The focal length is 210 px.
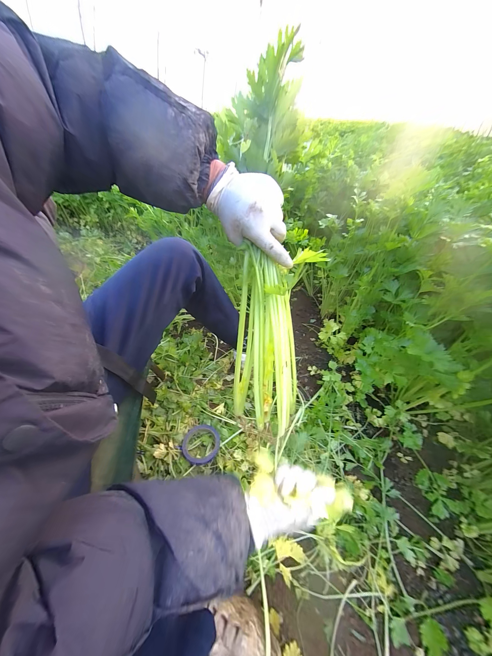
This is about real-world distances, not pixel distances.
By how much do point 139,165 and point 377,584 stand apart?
0.848 metres

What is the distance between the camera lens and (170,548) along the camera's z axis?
0.723ft

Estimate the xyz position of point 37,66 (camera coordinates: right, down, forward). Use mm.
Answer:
(-195, -245, 195)

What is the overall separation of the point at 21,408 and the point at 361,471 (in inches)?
28.12

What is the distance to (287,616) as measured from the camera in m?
0.402

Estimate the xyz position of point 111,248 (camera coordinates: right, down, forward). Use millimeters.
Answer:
(-858, -511, 1338)

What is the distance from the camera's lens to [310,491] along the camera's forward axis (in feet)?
0.982

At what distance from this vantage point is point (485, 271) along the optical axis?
0.429 metres

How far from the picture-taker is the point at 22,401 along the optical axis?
0.123 m

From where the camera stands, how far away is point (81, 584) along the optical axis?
0.163 m

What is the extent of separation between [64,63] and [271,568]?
82.4 cm

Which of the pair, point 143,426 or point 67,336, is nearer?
point 67,336

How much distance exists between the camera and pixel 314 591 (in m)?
0.421

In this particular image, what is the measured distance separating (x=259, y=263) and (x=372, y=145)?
197.4 cm

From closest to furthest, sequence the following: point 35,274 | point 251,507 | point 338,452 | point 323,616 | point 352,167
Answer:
point 35,274 < point 251,507 < point 323,616 < point 338,452 < point 352,167

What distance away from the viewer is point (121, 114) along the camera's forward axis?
0.764ft

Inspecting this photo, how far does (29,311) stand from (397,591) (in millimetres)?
773

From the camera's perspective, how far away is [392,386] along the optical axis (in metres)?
0.722

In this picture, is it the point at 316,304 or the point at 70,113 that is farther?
the point at 316,304

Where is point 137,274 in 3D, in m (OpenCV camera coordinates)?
(-0.236, -0.117, 0.453)

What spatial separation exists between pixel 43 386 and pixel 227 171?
0.312 metres

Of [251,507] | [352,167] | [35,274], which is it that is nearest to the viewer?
[35,274]
